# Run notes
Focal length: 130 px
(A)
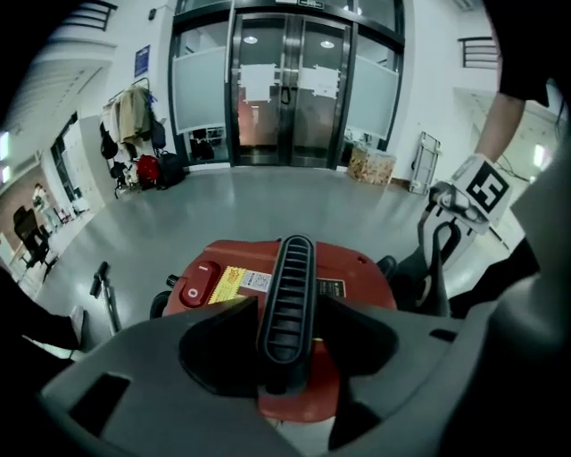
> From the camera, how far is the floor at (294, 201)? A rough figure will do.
1.2 metres
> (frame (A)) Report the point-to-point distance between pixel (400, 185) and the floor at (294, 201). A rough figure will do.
2.3 metres
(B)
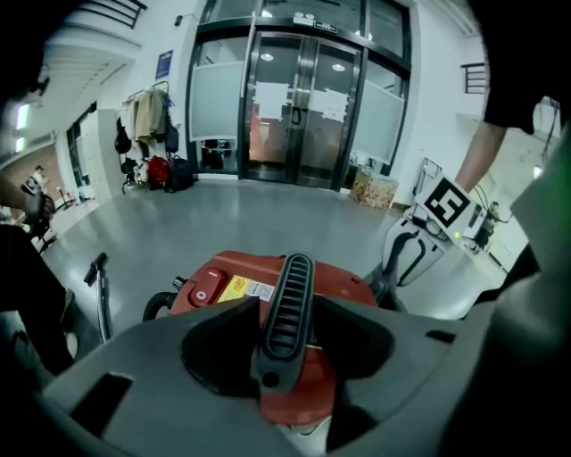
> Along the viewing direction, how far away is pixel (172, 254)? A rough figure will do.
0.7 metres
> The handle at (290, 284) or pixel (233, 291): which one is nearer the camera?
The handle at (290, 284)
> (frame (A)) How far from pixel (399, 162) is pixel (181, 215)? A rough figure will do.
3.2 metres
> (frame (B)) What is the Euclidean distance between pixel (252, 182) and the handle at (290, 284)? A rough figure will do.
2.2 metres
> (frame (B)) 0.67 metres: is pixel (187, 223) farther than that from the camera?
Yep
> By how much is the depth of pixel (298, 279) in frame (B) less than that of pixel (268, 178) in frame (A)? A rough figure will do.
1.5 metres
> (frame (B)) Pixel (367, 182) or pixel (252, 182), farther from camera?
Pixel (252, 182)
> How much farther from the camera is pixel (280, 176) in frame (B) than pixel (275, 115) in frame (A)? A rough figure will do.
0.6 metres
